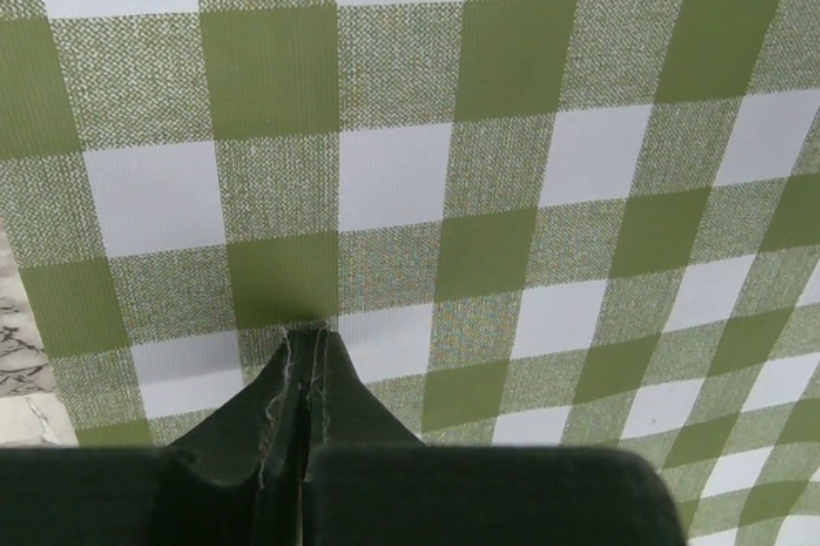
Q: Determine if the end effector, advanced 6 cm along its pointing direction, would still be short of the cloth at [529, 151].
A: no
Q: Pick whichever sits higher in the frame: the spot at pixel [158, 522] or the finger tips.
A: The finger tips are higher in the frame.
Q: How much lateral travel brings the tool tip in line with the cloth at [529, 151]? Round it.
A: Something like 5 cm right.
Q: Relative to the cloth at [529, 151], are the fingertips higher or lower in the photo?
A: In the photo, the fingertips appear lower than the cloth at [529, 151].
